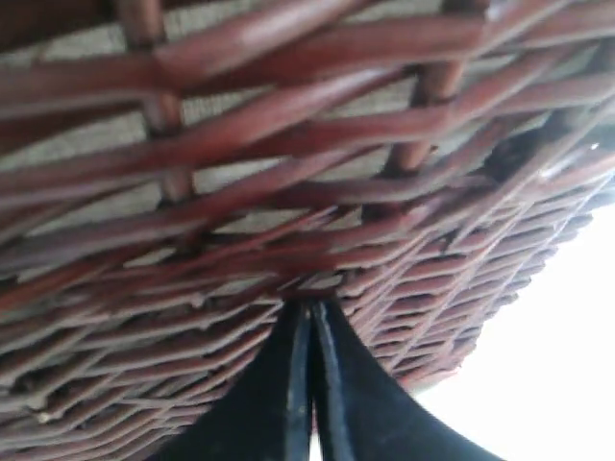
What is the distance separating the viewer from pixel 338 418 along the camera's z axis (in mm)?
68

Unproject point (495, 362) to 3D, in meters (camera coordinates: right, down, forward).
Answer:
(0.121, 0.098, 0.305)

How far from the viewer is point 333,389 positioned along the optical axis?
0.077 meters

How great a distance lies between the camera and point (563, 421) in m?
0.285

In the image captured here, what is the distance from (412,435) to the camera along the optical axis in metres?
0.063

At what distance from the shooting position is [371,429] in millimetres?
65

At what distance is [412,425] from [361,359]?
21 millimetres

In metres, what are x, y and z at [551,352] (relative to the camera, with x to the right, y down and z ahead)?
(0.161, 0.094, 0.313)

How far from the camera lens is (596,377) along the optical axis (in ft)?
0.995

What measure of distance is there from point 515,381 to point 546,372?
23mm

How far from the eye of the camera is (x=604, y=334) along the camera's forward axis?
0.323 m

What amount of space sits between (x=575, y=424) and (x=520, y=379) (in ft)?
0.120

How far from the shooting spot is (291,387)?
0.078 meters

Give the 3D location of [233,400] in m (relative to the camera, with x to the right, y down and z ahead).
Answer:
(-0.011, 0.030, 0.074)

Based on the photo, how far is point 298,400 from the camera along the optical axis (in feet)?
0.247
